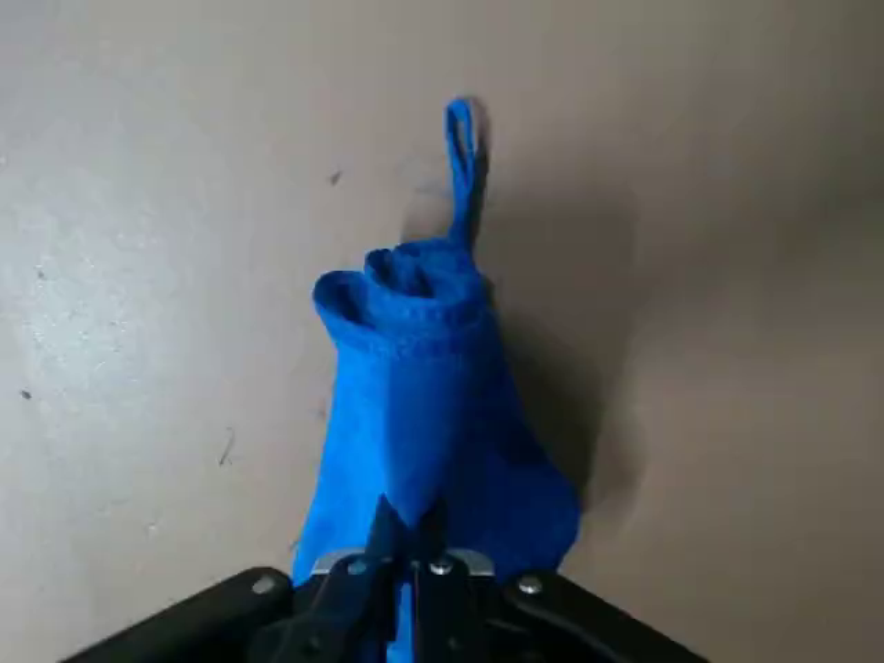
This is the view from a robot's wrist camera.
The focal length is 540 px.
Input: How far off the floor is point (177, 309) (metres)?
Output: 0.000 metres.
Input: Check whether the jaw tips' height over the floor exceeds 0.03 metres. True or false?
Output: True.
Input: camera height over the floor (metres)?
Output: 0.194 metres.
